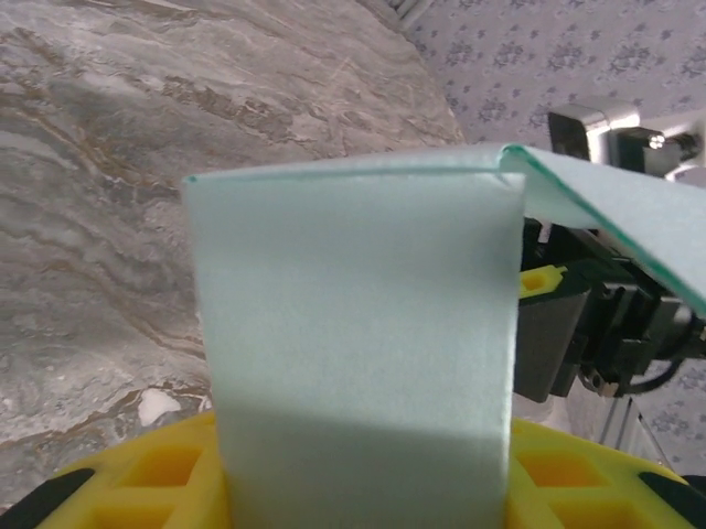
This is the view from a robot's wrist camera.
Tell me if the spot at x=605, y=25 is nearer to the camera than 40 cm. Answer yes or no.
No.
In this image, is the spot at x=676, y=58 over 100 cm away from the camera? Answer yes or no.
No.
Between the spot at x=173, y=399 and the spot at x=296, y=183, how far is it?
Approx. 22.6 cm.
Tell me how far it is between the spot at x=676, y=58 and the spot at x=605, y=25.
Approx. 10.3 cm.
